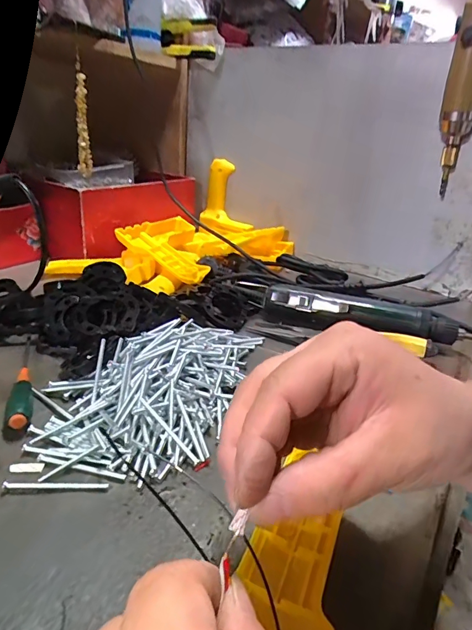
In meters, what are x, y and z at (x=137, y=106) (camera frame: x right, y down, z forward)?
(-0.177, -0.375, 0.747)

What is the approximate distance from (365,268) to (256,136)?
1.136ft

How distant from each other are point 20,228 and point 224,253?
0.995 ft

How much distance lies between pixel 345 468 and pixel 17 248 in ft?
2.011

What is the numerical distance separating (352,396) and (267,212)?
0.841 meters

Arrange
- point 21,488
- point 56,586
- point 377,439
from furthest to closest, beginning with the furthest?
point 21,488 → point 56,586 → point 377,439

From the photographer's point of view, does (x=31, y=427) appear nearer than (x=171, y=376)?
Yes

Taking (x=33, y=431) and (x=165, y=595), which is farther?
(x=33, y=431)

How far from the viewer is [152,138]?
0.779 m

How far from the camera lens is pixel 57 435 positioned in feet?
0.953

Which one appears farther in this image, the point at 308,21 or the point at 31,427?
the point at 308,21

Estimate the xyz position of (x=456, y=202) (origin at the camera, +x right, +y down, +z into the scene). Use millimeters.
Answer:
(321, -163, 602)

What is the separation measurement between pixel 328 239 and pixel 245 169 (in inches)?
9.35

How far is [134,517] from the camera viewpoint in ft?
0.763

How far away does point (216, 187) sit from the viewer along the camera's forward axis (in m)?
0.787

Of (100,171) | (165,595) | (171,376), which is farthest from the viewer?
(100,171)

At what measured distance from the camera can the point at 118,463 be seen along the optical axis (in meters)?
0.266

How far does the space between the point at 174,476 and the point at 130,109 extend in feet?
2.290

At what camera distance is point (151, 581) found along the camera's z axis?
0.377 ft

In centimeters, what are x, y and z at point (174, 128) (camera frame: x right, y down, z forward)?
(-11.3, -34.2, 76.3)

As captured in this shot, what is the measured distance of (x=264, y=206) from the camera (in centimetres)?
95.2

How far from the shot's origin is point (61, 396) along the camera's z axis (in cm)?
33.1

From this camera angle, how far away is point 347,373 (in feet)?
0.530
